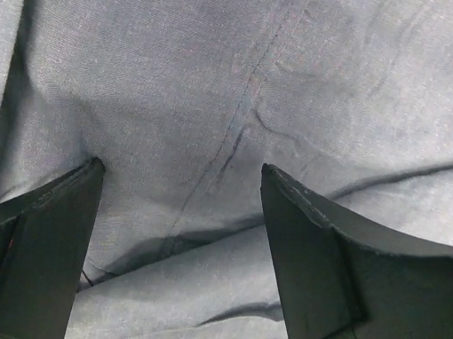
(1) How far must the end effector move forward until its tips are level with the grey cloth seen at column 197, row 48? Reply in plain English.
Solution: The approach depth from the fingertips to the grey cloth seen at column 197, row 48 is about 24 mm.
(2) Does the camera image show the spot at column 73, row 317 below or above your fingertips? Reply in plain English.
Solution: The spot at column 73, row 317 appears below the fingertips in the camera image.
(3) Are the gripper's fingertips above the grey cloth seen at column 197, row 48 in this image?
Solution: No.
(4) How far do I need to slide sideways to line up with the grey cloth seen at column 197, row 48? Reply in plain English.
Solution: In the left-right direction, the grey cloth seen at column 197, row 48 is displaced from the claw by 7 mm right.
